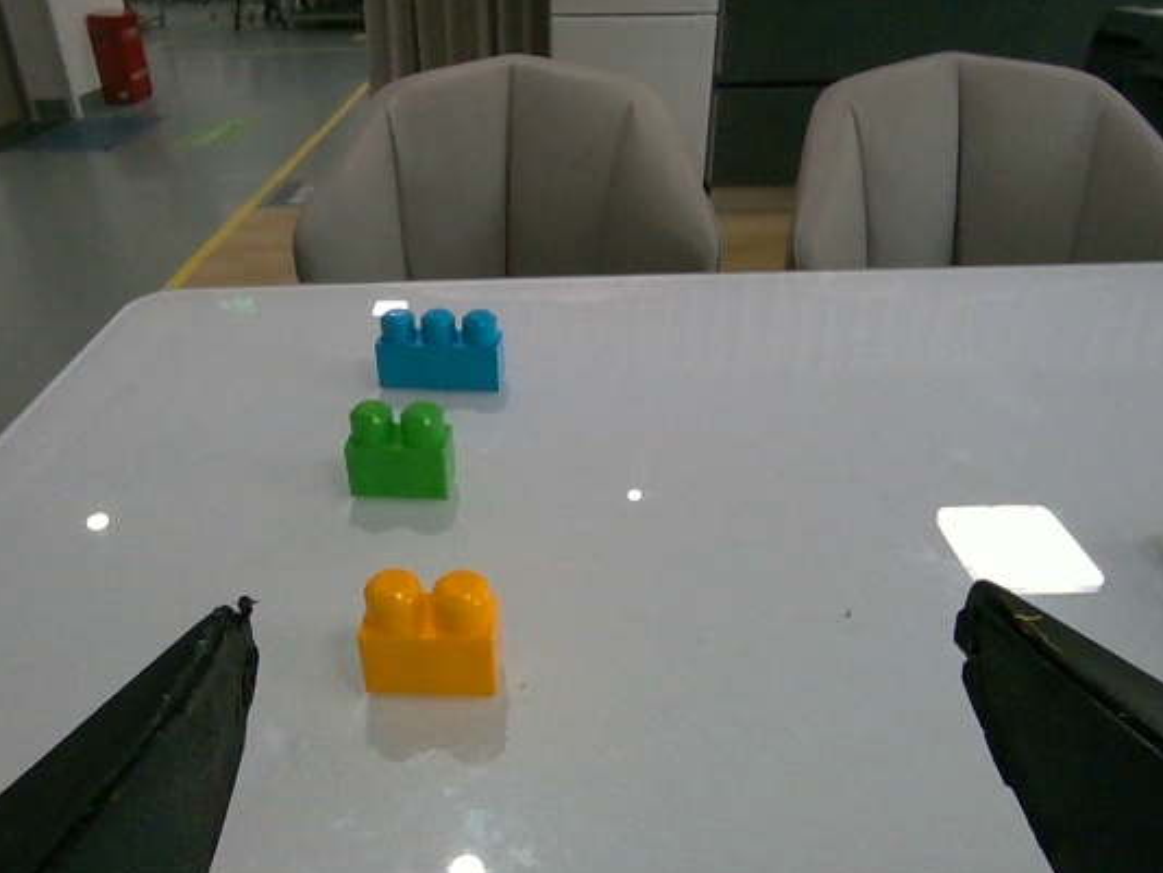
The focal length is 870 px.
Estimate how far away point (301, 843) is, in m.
0.357
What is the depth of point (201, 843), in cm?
8.5
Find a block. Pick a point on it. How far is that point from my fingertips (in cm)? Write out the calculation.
Where the fingertips would meet: pixel (582, 593), depth ≈ 10.2 cm
Block: pixel (425, 645), depth ≈ 40.3 cm
Forward = object depth − fingertip depth = 40.3 − 10.2 = 30.1 cm
Right of the fingertips ≈ -4.6 cm
Down from the fingertips ≈ 8.8 cm
Total distance = √(forward² + right² + down²) = √(30.1² + (-4.6)² + 8.8²) = 31.7 cm
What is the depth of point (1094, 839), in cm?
8.0
